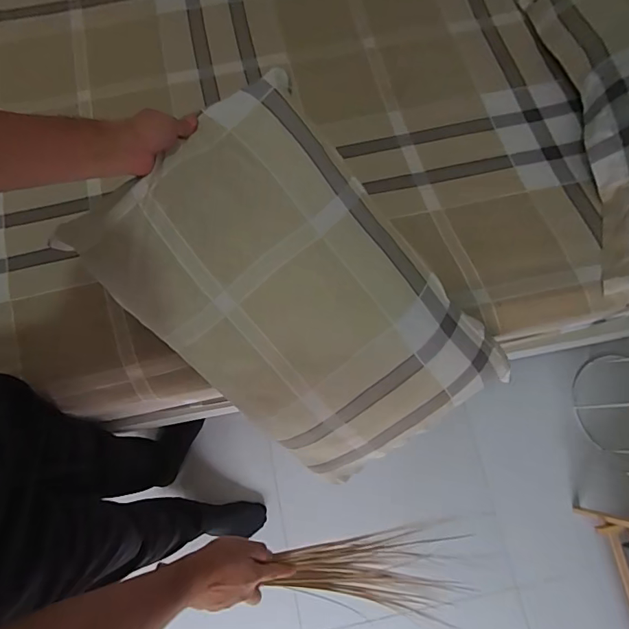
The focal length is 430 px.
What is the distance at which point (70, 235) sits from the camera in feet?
2.028

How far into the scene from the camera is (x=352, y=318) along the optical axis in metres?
0.637

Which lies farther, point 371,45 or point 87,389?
point 371,45

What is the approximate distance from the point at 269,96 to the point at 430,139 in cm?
38.2

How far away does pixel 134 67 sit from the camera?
2.941 feet

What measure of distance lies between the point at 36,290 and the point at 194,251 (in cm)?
39.2

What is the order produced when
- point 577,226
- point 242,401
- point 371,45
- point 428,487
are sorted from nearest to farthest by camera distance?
point 242,401 < point 577,226 < point 371,45 < point 428,487

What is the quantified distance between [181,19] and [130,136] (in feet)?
2.045

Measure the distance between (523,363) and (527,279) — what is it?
70.1 centimetres

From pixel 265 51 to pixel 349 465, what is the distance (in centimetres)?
85.7

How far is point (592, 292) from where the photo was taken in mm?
758

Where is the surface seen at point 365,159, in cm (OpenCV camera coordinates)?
(10.1, -30.6, 84.1)

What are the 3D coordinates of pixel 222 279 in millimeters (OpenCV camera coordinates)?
(-129, -49, 598)

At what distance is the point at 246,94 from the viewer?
0.612m

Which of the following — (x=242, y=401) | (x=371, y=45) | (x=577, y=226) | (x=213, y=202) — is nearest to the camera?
(x=213, y=202)

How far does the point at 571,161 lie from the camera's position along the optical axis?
2.679 feet

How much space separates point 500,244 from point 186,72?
2.397 feet

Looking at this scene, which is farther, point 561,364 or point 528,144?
point 561,364

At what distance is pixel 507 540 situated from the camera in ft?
3.818

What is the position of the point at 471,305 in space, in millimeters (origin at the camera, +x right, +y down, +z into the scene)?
(281, -17, 764)

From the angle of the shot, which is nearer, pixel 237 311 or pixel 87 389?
pixel 237 311

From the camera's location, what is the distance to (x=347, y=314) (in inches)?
25.01

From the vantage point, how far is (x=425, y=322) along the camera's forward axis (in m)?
0.666
